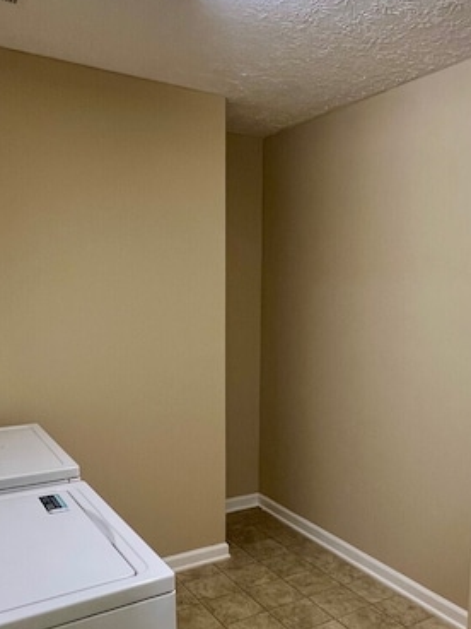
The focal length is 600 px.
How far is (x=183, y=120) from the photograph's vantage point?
299 cm

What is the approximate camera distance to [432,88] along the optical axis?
266 cm

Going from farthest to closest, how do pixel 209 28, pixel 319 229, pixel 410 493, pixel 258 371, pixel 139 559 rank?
pixel 258 371, pixel 319 229, pixel 410 493, pixel 209 28, pixel 139 559

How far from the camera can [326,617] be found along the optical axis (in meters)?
2.59

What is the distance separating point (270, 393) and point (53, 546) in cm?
259

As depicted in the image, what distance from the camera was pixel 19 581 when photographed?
3.98 ft

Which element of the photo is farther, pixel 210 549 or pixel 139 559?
pixel 210 549

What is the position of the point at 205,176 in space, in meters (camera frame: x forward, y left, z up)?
(3.04, 0.12, 0.64)

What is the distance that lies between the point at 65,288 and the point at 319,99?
154 centimetres

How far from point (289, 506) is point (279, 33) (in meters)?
2.64

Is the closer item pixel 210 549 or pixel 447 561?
pixel 447 561

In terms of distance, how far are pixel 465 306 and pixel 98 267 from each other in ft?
5.33

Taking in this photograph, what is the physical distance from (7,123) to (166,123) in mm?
686

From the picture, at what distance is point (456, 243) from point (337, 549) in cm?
182

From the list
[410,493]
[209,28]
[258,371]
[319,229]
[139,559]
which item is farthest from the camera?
[258,371]

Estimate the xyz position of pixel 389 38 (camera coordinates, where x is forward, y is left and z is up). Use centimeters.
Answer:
(229, -58, 99)

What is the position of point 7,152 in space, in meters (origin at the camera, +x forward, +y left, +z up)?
(2.62, 0.89, 0.62)

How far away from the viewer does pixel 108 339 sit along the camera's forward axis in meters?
2.85

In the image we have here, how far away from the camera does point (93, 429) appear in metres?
2.83

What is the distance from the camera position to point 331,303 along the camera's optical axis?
329 centimetres

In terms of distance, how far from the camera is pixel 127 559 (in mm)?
1289

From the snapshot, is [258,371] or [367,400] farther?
[258,371]

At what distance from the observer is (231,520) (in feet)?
12.3
